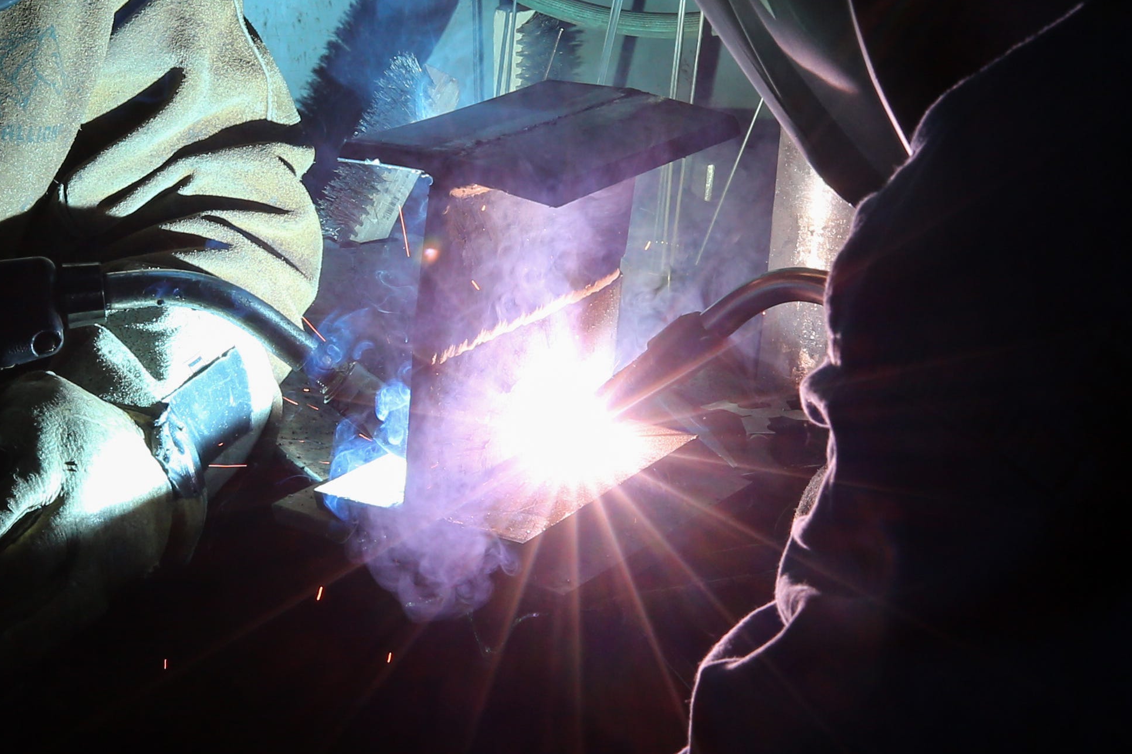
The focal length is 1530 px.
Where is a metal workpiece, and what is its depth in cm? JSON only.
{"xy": [553, 140], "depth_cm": 69.3}
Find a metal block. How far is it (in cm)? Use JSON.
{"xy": [525, 279], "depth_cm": 73.9}
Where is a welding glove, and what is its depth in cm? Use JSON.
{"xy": [46, 502], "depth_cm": 68.9}
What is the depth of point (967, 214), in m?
0.406
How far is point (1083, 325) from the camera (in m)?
0.387
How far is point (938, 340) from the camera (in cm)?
41.2
